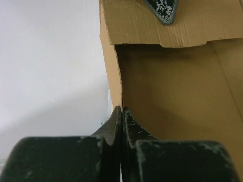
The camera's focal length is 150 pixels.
Is it the case that the raised side wall near (114, 68) is closer to the camera than the spot at pixel (208, 19)? True or false?
=> true
Give me the range from the camera to the spot at pixel (179, 61). Answer in m. Roughly is fine.
=> 0.23
Relative to the camera, is the spot at pixel (67, 119) nearer than the spot at pixel (173, 56)? True or false?
=> false
